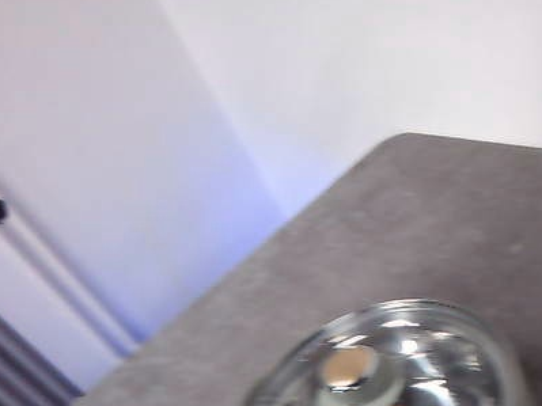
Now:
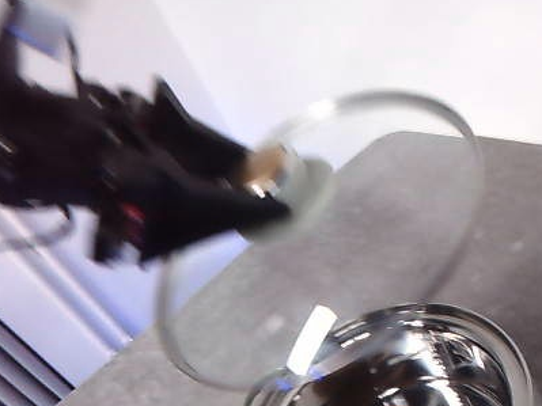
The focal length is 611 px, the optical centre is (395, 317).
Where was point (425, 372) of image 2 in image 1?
[421, 372]
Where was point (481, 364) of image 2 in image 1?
[475, 364]
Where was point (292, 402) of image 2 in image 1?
[289, 404]
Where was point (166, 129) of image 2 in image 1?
moved
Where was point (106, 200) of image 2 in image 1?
moved
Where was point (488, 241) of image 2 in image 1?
[487, 243]
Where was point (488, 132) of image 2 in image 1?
[489, 136]
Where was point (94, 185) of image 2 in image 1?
moved
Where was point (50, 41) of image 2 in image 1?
moved
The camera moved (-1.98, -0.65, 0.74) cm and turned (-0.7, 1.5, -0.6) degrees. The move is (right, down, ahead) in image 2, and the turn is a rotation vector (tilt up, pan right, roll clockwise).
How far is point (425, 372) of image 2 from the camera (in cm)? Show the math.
Same point in image 1: (421, 372)
Lens distortion: small
Corrected for the turn = (421, 372) rotated by (0.7, -1.5, 0.6) degrees = (404, 365)
Shift in x = 404 - 425 = -21 px
Pixels from centre = 404 - 395 = 9 px
Depth = (focal length * move right - pixels from centre * move ahead) / shift = (611 * (-1.98) - 9 * 0.74) / (-21) = (-1209.78 - 6.66) / (-21) = -1216.44 / (-21) = 57.9 cm
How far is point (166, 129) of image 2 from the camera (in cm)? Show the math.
Same point in image 1: it moved, so can't triangulate
Depth by eye ~ 38.7 cm
